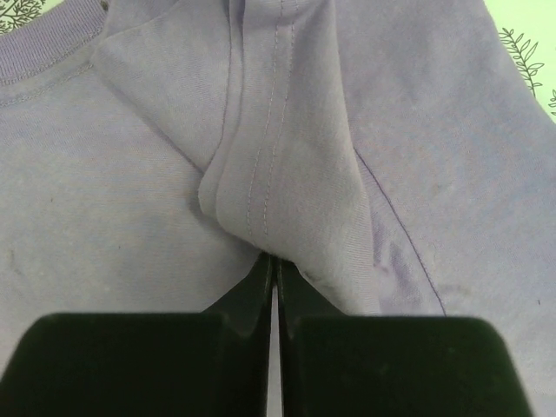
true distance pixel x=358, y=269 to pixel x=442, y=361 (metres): 0.085
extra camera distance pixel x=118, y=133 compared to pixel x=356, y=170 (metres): 0.031
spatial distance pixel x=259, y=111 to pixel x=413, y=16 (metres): 0.082
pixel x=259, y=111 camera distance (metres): 0.132
